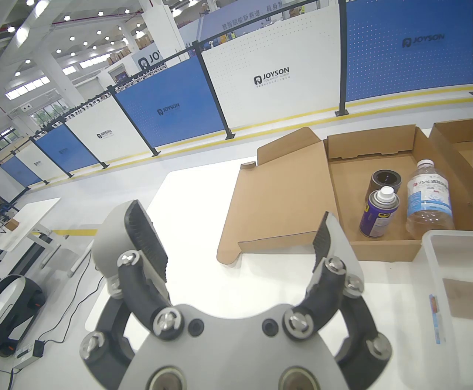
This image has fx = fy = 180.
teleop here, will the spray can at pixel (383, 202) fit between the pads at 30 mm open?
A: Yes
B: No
B
